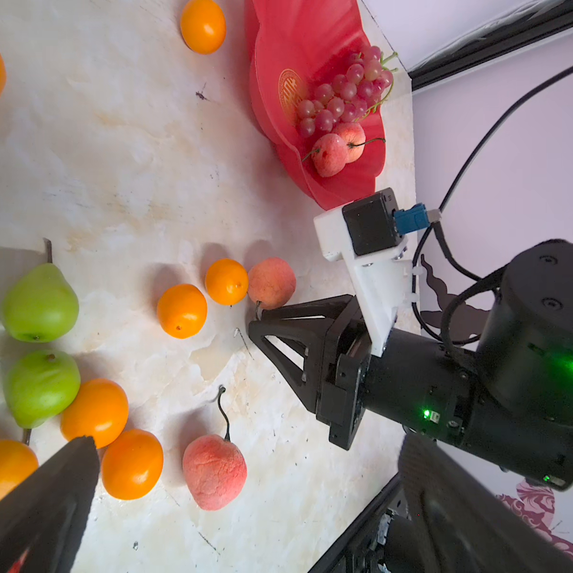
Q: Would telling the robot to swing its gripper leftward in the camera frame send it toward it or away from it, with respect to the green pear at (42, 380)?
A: Toward it.
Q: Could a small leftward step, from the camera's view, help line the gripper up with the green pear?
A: Yes.
